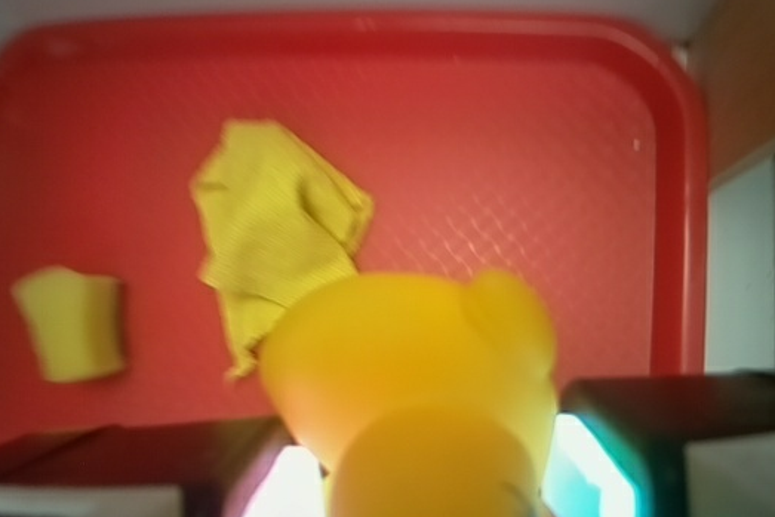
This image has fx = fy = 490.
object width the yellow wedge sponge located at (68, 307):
3.9 centimetres.
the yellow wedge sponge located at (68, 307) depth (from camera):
21.4 centimetres.
